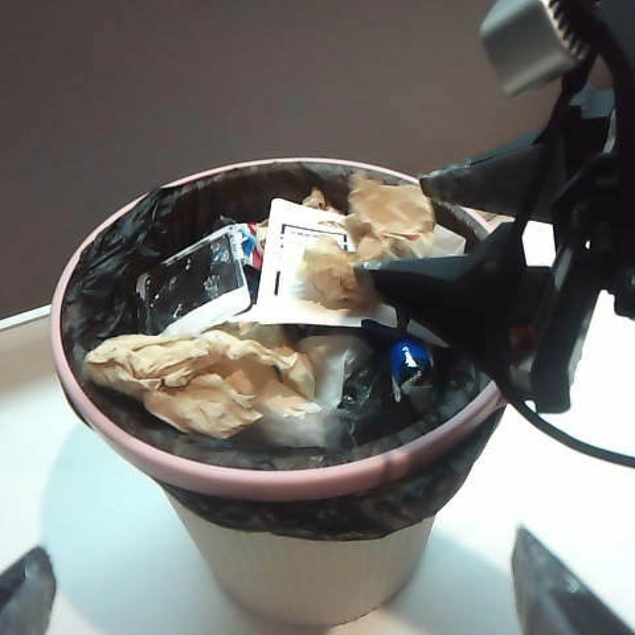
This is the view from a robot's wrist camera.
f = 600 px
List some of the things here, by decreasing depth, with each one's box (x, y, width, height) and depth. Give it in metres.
- white paper card: [238, 198, 159, 129]; 0.376 m
- clear plastic package: [136, 224, 115, 111]; 0.343 m
- black trash bag: [58, 161, 435, 376]; 0.322 m
- crumpled translucent plastic: [298, 335, 74, 72]; 0.320 m
- blue shiny wrapper: [390, 339, 43, 63]; 0.316 m
- pink-rimmed trash bin: [52, 159, 451, 468]; 0.313 m

